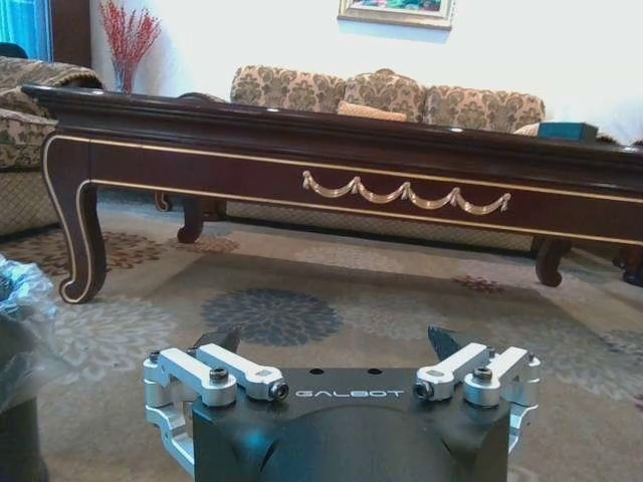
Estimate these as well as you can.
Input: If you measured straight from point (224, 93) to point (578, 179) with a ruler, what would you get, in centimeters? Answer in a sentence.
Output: As the crow flies, point (224, 93) to point (578, 179) is 260.0 centimeters.
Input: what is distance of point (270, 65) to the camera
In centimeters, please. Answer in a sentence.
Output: The distance from the camera to point (270, 65) is 264.6 centimeters.
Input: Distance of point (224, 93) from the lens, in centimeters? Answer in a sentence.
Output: Point (224, 93) appears at a camera distance of 290.5 centimeters.
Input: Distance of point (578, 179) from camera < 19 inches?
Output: No.
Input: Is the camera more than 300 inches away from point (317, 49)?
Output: No.
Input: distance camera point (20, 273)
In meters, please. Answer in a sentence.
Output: The range from the camera to point (20, 273) is 0.449 meters.
